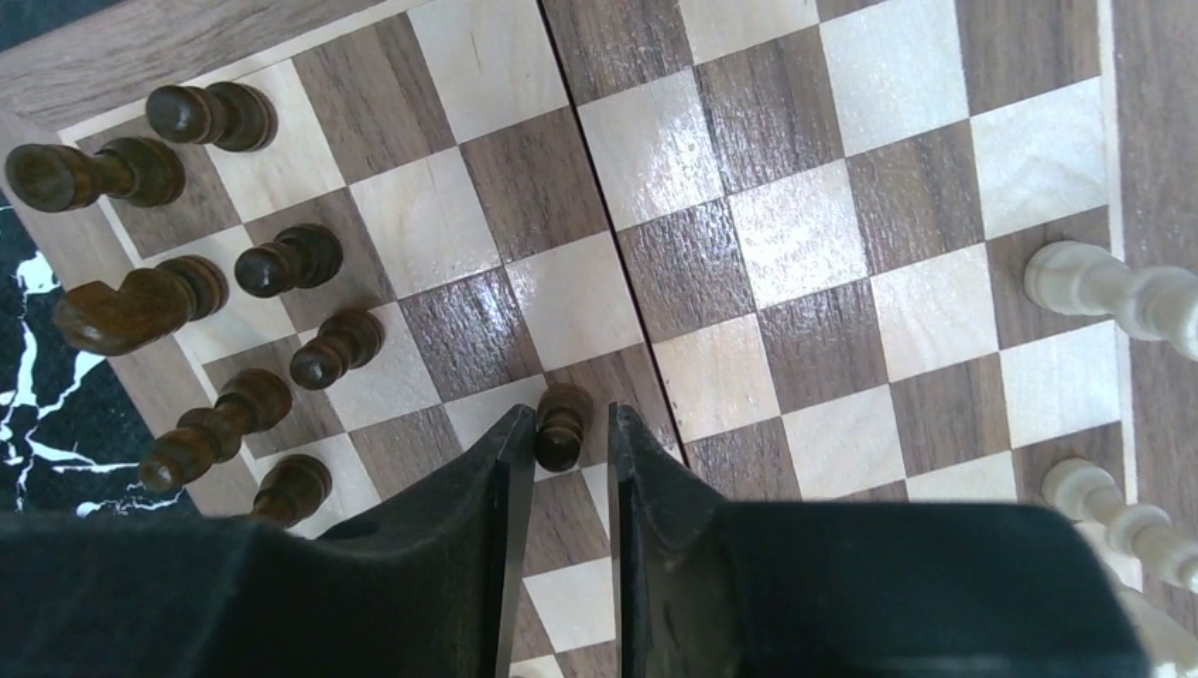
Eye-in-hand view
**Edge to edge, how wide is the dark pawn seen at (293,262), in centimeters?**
Approximately 1.2 cm.

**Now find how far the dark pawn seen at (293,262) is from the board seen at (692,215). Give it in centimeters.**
About 9.3 cm apart.

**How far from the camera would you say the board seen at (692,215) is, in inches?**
It's roughly 5.9 in from the lens.

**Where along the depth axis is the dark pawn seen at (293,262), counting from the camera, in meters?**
Around 0.136 m.

